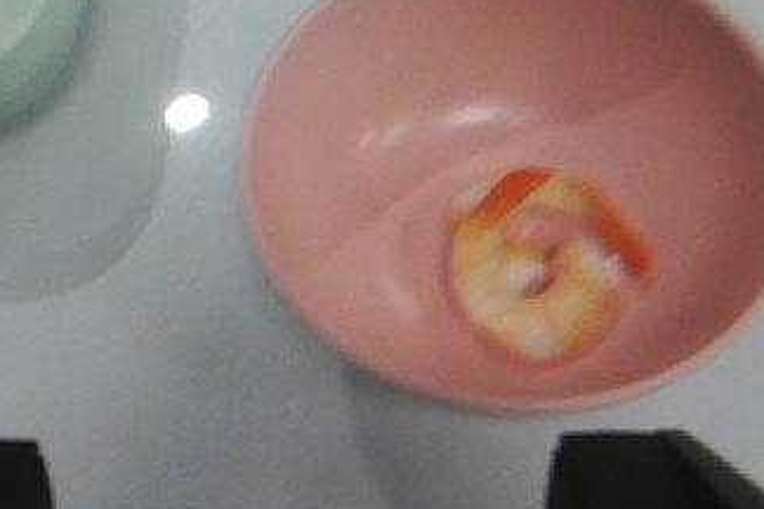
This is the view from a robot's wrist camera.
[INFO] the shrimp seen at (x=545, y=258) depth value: 0.314 meters
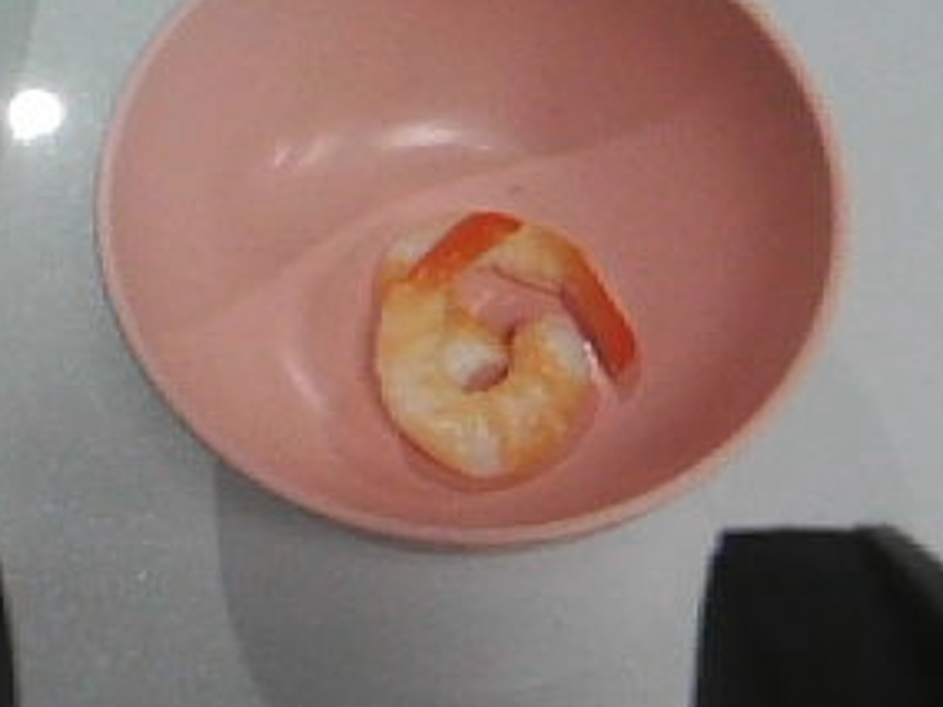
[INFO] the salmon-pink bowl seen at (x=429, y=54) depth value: 0.341 meters
